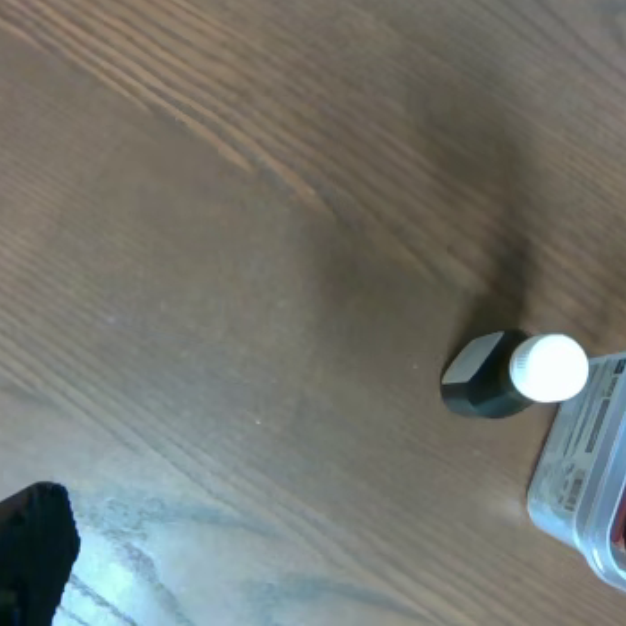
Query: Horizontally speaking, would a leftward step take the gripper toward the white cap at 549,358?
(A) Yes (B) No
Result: B
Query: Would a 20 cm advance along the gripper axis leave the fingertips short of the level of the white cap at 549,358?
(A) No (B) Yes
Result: A
